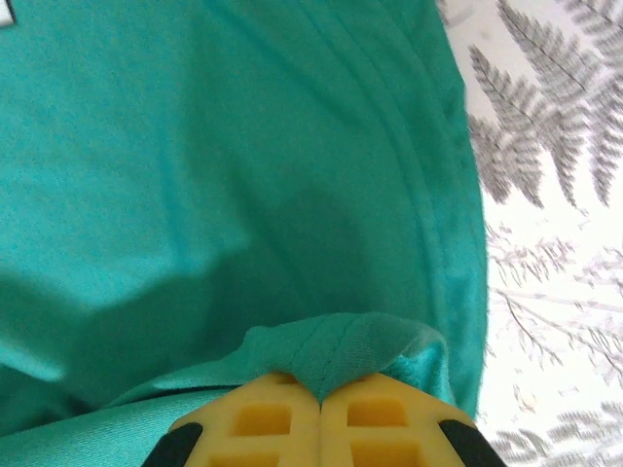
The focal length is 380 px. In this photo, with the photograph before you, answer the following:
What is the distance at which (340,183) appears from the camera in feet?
0.427

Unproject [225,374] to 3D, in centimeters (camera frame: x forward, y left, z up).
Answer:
(10.9, 2.6, -4.1)

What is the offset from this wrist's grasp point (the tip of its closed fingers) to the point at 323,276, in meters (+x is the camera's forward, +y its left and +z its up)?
(0.042, -0.002, 0.020)

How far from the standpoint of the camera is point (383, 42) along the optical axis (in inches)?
4.83

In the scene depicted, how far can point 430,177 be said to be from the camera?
0.131m

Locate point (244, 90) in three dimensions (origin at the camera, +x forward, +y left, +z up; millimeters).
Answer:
(124, 23, 47)

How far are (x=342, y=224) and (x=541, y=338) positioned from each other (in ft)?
0.300

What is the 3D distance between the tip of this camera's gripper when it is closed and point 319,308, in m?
0.044

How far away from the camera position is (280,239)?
0.436ft

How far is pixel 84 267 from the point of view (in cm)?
12.8

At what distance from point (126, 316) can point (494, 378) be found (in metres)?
0.141

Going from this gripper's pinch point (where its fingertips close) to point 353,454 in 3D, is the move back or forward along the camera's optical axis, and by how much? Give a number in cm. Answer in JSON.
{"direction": "back", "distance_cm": 3.8}

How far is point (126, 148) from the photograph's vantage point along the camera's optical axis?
12.5 cm

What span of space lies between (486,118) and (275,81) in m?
0.073

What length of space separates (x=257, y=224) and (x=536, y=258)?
0.341 feet

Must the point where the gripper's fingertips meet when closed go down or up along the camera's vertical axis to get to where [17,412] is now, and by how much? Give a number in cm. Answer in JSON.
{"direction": "down", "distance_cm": 2.8}

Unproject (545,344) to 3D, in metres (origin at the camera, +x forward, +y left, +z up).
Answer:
(0.147, -0.091, -0.044)

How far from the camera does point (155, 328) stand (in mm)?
134

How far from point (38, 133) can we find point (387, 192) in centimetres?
11.6

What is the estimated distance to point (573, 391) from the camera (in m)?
0.152

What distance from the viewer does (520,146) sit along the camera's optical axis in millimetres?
134
